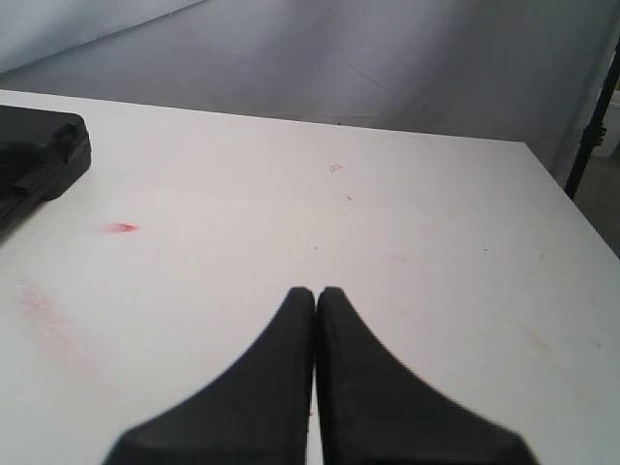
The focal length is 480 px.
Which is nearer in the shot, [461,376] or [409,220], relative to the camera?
[461,376]

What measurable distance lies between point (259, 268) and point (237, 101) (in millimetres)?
635

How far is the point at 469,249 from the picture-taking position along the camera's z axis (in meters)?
0.467

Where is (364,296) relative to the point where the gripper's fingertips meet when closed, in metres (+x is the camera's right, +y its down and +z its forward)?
(0.044, 0.035, 0.275)

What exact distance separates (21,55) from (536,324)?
97.2cm

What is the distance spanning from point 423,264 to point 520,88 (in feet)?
2.236

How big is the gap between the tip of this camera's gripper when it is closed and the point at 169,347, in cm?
24.1

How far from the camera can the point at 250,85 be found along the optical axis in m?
0.956

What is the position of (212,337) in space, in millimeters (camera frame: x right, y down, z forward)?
(-69, 89, 343)

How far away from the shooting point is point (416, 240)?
469 millimetres

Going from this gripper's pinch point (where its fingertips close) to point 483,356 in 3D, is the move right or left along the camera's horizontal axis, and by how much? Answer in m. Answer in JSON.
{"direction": "right", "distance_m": 0.128}

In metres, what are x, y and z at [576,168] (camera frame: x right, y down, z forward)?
(0.544, -0.093, 0.980)

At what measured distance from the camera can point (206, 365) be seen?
12.70 inches

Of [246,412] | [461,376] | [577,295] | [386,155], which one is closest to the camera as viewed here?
[246,412]

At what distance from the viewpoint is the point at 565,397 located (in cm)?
33.4

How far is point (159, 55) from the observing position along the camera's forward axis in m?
0.921

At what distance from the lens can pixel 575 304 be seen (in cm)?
41.7

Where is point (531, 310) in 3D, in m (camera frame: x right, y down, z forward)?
(0.186, 0.081, 0.404)

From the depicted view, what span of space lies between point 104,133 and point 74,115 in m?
0.109

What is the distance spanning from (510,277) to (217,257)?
26.5 cm

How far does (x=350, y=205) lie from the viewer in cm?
50.9

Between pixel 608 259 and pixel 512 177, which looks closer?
pixel 608 259

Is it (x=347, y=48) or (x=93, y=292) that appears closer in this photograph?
(x=93, y=292)

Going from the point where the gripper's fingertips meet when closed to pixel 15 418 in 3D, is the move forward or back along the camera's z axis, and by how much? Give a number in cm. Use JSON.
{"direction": "forward", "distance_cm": 15.8}

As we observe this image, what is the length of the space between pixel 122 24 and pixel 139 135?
0.413 metres

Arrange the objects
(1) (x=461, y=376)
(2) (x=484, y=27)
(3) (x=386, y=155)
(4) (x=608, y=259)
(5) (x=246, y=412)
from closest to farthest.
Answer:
1. (5) (x=246, y=412)
2. (1) (x=461, y=376)
3. (4) (x=608, y=259)
4. (3) (x=386, y=155)
5. (2) (x=484, y=27)

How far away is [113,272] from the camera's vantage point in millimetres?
386
